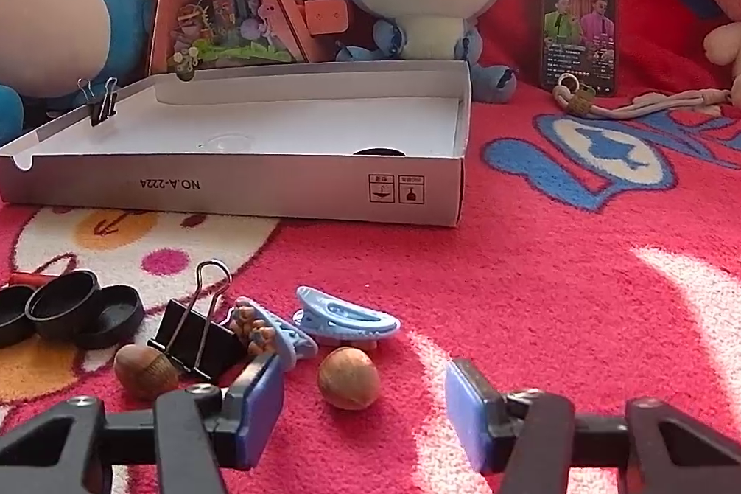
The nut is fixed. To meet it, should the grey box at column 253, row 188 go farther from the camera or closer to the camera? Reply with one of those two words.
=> closer
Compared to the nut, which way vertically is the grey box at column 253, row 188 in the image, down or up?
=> up
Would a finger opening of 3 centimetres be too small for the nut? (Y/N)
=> N
